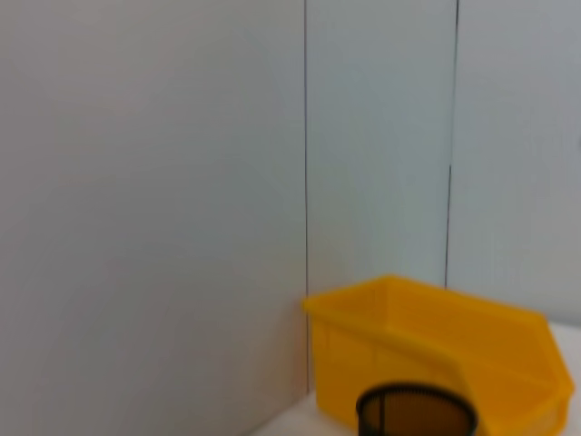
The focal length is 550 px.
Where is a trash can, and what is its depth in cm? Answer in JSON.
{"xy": [436, 349], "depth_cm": 45.6}
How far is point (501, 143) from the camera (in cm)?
85.7
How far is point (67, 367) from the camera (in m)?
0.39
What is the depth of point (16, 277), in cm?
35.1
